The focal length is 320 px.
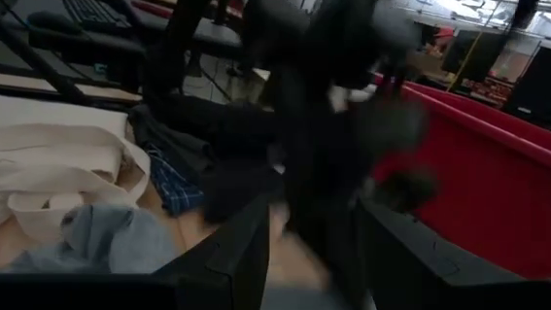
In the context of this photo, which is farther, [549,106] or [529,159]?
[549,106]

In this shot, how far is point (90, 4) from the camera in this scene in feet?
3.58

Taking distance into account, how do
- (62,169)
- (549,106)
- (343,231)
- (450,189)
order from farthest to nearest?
(549,106) → (450,189) → (62,169) → (343,231)

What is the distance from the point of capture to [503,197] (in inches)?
18.41

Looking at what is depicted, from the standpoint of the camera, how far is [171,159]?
49.8cm

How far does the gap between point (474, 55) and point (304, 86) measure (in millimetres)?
3059

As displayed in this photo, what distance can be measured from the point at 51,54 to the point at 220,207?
0.90m

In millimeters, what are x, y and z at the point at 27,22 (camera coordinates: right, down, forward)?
(-621, -332, 797)

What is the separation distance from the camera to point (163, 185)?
481mm

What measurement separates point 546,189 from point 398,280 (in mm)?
494

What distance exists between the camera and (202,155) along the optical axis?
46.9 centimetres

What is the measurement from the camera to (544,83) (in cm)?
271.3

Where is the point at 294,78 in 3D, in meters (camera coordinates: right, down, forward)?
(0.015, -0.060, 0.246)

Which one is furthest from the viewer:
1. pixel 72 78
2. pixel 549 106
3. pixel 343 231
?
pixel 549 106

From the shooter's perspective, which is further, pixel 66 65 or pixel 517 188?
pixel 66 65

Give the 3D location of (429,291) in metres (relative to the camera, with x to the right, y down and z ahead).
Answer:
(0.030, 0.026, 0.060)

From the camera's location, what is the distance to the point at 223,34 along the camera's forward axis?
1.20 m

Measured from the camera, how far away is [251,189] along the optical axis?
204 millimetres

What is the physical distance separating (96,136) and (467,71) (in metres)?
3.02

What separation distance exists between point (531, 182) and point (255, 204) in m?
0.51

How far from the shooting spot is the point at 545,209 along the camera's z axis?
16.74 inches

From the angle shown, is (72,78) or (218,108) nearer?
(218,108)

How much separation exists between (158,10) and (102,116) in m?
0.73
